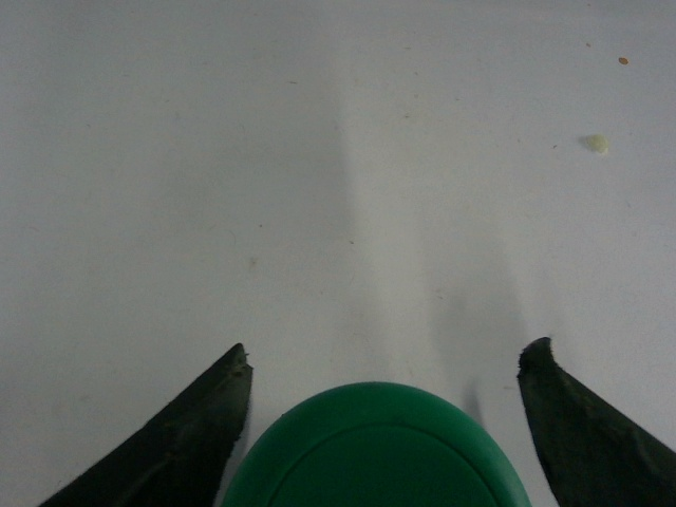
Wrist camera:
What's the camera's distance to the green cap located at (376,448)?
0.067 metres
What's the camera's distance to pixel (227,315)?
0.128 metres
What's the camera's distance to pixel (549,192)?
0.161 metres
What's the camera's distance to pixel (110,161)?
0.144 metres
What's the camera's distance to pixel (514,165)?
0.164 metres
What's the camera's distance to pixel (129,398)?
0.117 metres
